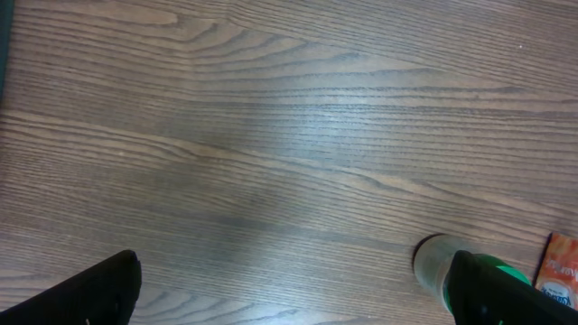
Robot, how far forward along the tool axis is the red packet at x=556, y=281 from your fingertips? ~6.1 in
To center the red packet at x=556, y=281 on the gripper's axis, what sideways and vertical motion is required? right 11.3 in, down 7.1 in
